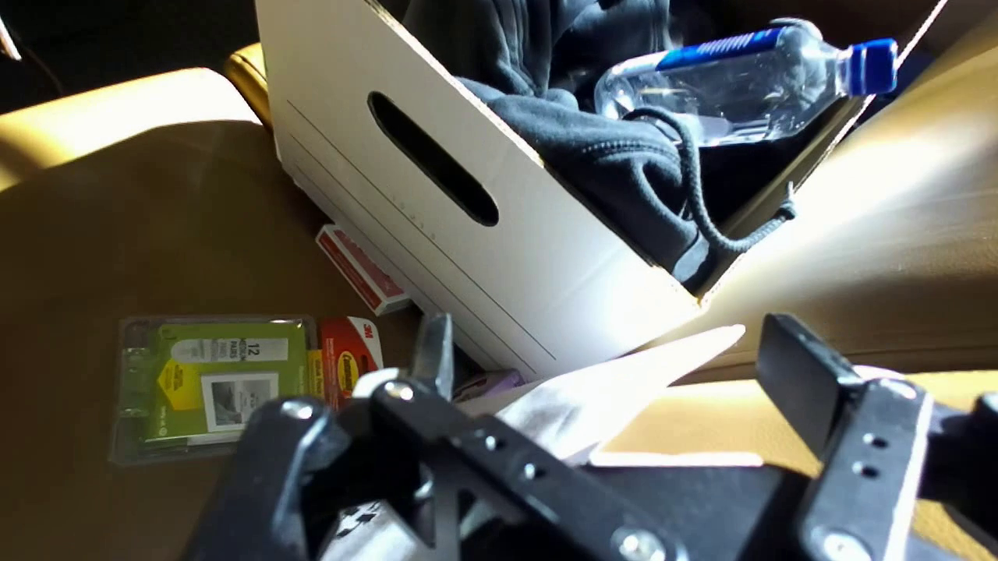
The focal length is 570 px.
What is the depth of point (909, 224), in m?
0.278
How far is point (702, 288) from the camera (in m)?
0.271
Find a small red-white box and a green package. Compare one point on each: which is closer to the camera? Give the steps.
Small red-white box: pixel (363, 269), depth ≈ 48.9 cm
Green package: pixel (227, 381), depth ≈ 38.2 cm
Depths: 38.2 < 48.9
Closer: green package
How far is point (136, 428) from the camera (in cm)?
35.7
